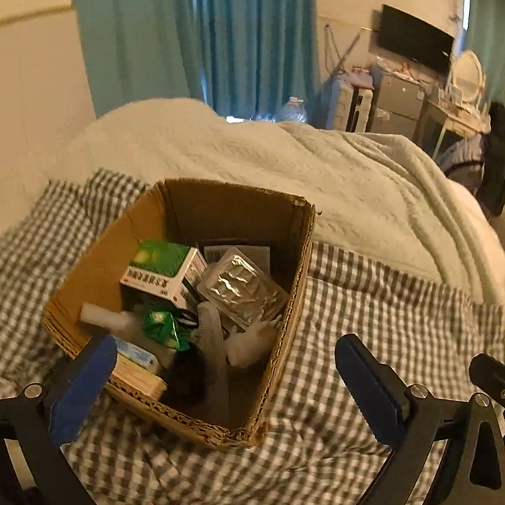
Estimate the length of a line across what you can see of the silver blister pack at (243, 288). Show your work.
Real size ≈ 6.6 cm
Opposite edges: (221, 313), (261, 270)
Size in pixels = √((261 - 221)² + (313 - 270)²) = 59 px
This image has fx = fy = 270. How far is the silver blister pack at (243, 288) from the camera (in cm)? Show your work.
Depth = focal length · real size / size in pixels = 270 · 6.6 / 59 = 30.2 cm
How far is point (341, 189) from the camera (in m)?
0.55
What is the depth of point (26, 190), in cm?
42.7
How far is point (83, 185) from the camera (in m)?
0.47
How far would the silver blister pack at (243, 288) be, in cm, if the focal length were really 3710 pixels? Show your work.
Depth = focal length · real size / size in pixels = 3710 · 6.6 / 59 = 415.0 cm
